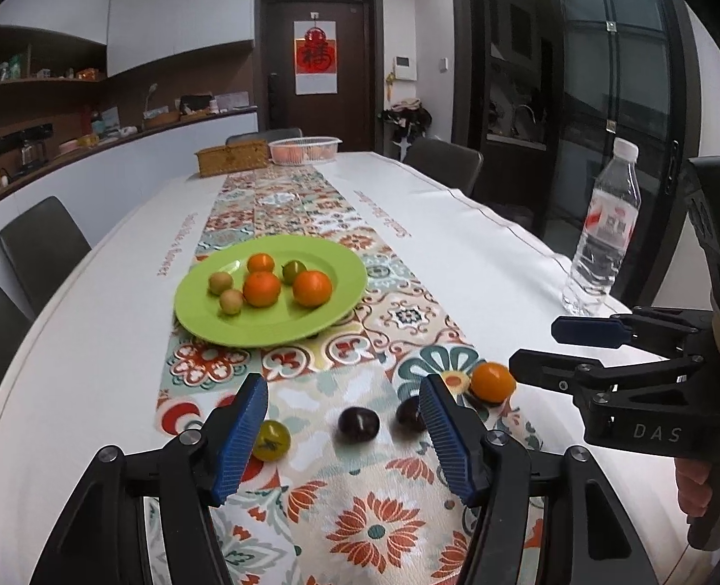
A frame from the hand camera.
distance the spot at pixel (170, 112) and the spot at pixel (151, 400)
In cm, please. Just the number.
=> 218.1
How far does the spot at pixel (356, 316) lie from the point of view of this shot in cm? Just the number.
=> 30.4
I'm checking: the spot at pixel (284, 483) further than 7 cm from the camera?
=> Yep
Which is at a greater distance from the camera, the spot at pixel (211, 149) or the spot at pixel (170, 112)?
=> spot at pixel (170, 112)
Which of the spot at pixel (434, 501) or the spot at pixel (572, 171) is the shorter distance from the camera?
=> spot at pixel (434, 501)
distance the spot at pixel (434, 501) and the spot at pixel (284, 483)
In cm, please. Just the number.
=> 9.6
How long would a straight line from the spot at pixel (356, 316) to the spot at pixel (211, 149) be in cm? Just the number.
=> 94.8
